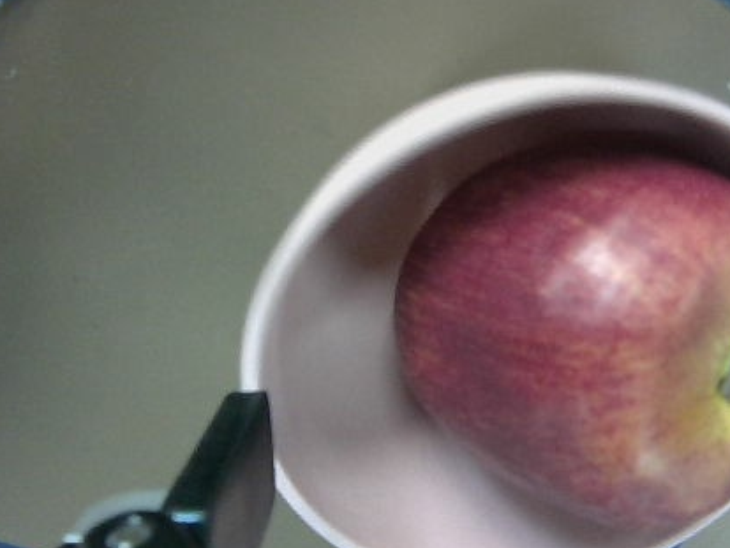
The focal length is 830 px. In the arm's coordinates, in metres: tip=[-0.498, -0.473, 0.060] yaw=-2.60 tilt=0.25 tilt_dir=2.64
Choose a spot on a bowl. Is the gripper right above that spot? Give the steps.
Bowl: pixel (327, 395)
Spot straight below the gripper: (513, 404)
Error right in the image ≈ -0.039 m
Error up in the image ≈ -0.016 m
Image right, in the arm's axes = (cos(yaw), sin(yaw)) = (cos(-2.60), sin(-2.60)) = (-0.857, -0.516)
Image up, in the arm's axes = (-sin(yaw), cos(yaw)) = (0.516, -0.857)
Move = error right × image right + error up × image up = -0.039 × (-0.857, -0.516) + (-0.016) × (0.516, -0.857) = (0.025, 0.034) m
New position = tip + move = (-0.498, -0.473) + (0.025, 0.034) = (-0.473, -0.439) m
Length of the move = √(0.025² + 0.034²) = 0.042 m
Lined up (within 0.02 m)? 0.042 ≥ 0.02, so no
